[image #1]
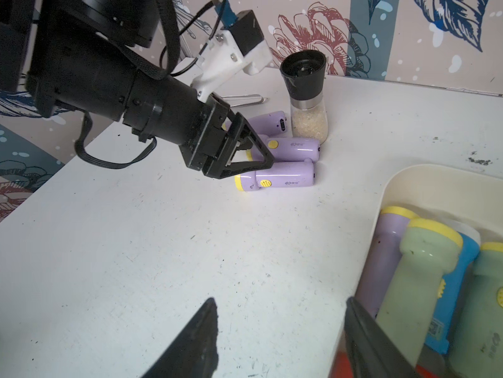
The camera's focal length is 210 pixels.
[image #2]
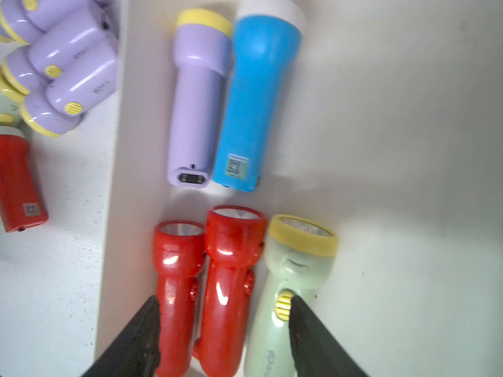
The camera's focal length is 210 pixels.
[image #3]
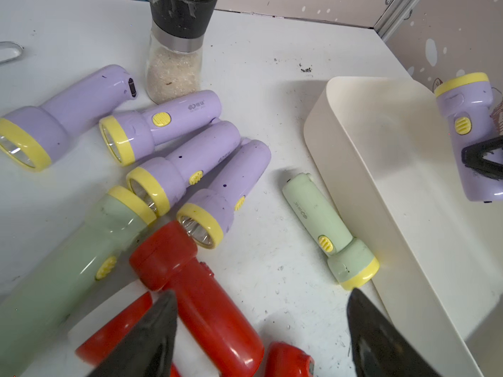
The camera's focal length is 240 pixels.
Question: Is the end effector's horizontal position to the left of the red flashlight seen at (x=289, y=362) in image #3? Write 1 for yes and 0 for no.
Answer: 1

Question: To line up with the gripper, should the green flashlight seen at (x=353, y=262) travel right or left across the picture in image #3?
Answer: left

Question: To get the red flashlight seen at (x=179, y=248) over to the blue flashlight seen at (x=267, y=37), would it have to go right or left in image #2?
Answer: right

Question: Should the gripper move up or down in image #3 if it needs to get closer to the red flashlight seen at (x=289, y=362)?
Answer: down

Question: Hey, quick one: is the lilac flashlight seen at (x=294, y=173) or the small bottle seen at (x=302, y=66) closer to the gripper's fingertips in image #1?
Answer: the lilac flashlight

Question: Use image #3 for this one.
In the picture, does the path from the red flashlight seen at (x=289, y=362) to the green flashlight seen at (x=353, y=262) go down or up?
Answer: up

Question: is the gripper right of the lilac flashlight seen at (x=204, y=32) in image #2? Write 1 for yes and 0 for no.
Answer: 1

